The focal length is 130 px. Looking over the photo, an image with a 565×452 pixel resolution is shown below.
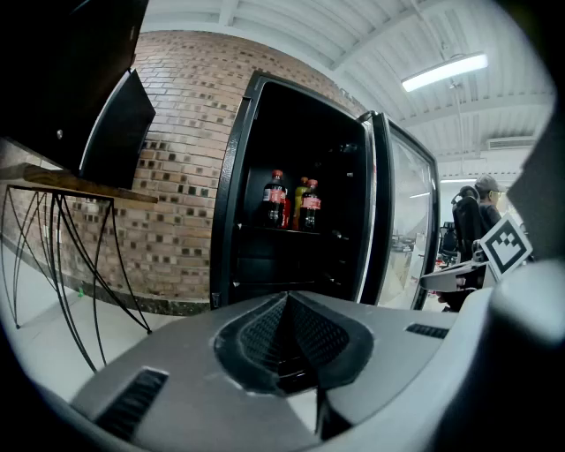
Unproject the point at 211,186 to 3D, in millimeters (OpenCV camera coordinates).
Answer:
(-426, -228, 710)

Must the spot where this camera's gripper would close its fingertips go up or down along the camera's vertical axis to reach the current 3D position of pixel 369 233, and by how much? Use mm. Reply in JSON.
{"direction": "up", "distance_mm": 32}

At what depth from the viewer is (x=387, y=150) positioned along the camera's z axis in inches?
10.43

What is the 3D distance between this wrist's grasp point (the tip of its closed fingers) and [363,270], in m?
0.31

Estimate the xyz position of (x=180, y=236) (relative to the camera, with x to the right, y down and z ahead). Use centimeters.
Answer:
(-60.2, 6.3, 66.0)

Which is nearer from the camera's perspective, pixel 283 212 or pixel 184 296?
pixel 283 212

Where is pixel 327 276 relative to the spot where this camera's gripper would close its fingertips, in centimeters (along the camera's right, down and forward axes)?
(13.8, 11.7, 30.3)

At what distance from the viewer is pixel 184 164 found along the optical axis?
63.0 cm

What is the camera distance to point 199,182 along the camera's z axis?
0.68 m

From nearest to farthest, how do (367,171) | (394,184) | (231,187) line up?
(231,187)
(394,184)
(367,171)

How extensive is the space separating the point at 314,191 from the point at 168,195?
2.594 feet

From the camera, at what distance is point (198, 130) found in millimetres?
628

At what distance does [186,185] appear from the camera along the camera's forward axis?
65.1cm

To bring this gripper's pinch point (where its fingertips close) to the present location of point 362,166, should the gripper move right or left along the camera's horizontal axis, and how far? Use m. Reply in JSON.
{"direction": "right", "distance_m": 0.216}

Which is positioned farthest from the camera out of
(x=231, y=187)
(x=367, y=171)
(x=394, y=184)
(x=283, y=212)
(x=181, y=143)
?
(x=181, y=143)

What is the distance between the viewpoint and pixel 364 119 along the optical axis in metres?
0.31

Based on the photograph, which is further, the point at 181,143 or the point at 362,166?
the point at 181,143

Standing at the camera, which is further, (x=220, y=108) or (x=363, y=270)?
(x=220, y=108)

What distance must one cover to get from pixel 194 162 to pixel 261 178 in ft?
1.59

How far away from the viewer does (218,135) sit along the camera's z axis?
2.246ft

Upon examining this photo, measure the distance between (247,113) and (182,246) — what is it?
2.557 ft

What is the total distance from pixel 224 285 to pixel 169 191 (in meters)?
0.74

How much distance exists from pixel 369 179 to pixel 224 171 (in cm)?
35.6

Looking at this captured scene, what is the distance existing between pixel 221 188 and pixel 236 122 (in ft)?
0.43

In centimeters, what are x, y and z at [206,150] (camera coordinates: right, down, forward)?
(-46.6, -45.0, 66.9)

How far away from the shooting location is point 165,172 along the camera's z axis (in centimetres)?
58.7

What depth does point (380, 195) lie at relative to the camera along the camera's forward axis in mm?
285
